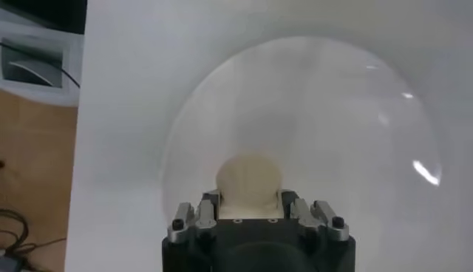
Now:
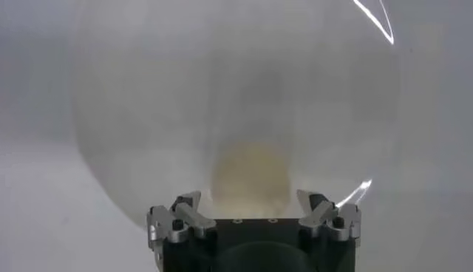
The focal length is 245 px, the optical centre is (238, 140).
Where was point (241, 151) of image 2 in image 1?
hidden
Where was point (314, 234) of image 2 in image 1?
on the gripper
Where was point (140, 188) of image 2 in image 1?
hidden
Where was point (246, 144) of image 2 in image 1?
hidden
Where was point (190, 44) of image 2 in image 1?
[260, 141]
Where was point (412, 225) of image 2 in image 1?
out of view
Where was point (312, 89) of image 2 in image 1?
[362, 180]
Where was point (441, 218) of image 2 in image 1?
out of view
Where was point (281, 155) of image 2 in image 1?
hidden
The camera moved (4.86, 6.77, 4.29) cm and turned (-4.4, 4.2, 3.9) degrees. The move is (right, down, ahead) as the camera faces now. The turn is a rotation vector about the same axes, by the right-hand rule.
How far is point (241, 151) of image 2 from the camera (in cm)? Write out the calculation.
Same point in image 1: hidden, so can't triangulate
Depth ~ 24.5 cm
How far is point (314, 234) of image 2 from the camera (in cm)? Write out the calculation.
Same point in image 1: it moves with the camera, so can't triangulate
Depth ~ 14.6 cm
